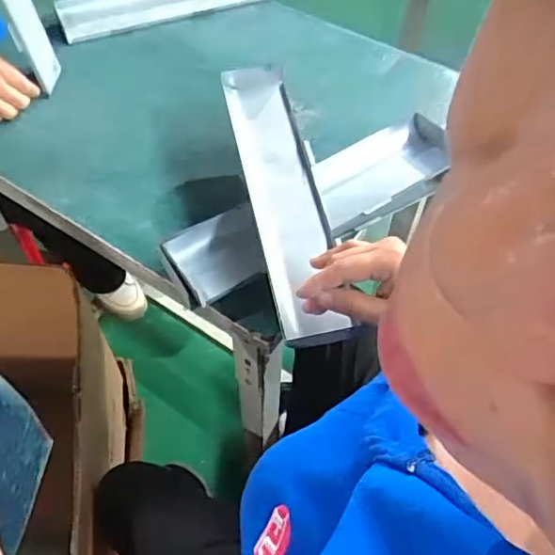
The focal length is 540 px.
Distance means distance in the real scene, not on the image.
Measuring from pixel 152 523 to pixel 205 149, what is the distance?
0.448m

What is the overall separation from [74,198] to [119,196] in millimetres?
48

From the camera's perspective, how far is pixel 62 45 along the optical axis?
77.0 cm

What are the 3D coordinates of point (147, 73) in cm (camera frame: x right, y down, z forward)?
(-17.7, -27.6, 73.3)

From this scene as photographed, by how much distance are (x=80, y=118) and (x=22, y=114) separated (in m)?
0.073

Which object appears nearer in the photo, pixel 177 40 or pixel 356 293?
pixel 356 293

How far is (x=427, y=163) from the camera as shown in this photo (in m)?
0.602

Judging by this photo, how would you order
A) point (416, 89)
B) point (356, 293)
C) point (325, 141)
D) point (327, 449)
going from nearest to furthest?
point (327, 449) < point (356, 293) < point (325, 141) < point (416, 89)

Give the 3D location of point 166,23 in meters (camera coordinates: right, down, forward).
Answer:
(-0.167, -0.382, 0.812)

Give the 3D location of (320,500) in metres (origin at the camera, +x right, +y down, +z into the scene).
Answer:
(0.020, 0.106, 0.256)

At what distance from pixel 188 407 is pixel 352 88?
827mm

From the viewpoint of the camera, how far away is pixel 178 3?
2.777 feet

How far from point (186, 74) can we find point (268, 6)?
0.209 metres

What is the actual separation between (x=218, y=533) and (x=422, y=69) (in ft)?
2.170

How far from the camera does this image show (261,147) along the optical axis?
0.583 m

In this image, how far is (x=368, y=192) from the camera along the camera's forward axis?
1.956ft

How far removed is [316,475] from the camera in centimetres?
27.5

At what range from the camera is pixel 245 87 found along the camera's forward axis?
621mm

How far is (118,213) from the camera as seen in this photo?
587mm

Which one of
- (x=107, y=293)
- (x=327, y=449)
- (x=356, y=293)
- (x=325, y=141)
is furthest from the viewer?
(x=107, y=293)

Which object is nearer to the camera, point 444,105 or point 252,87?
point 252,87

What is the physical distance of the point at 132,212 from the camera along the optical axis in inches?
23.20

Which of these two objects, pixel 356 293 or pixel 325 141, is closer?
pixel 356 293
